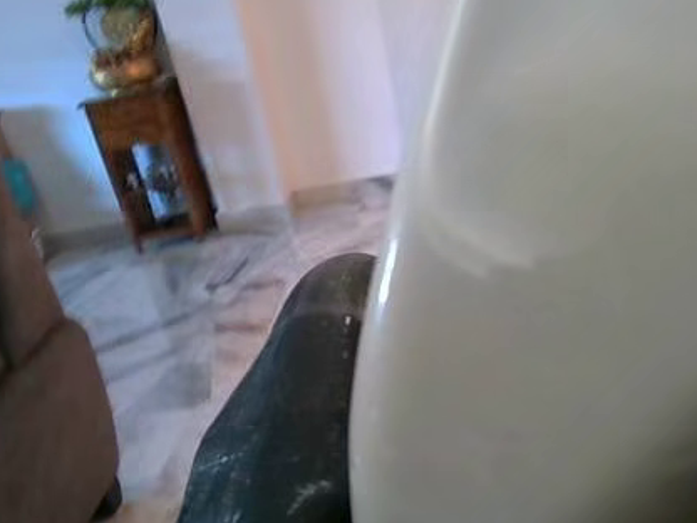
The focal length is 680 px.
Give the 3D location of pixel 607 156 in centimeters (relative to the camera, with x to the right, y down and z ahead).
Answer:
(2.1, -0.8, 5.4)

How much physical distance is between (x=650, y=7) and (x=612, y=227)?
0.017 metres

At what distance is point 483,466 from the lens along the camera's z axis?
6.2 cm

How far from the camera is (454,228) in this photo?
6.1 centimetres

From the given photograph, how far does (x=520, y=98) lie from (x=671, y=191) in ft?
0.047

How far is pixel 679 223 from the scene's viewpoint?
5.3cm

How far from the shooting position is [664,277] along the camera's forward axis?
0.181 ft

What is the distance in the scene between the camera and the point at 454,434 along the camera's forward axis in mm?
63

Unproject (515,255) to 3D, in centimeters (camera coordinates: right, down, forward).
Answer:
(1.4, 0.0, 5.9)

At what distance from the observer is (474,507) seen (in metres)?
0.063

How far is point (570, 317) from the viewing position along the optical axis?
0.058 metres

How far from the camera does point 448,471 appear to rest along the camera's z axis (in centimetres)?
6.4

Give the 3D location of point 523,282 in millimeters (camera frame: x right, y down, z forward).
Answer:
(15, 2, 59)

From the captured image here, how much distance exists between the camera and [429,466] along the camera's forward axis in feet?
0.212

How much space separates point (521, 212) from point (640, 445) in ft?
0.076

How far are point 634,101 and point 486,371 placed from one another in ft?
0.085
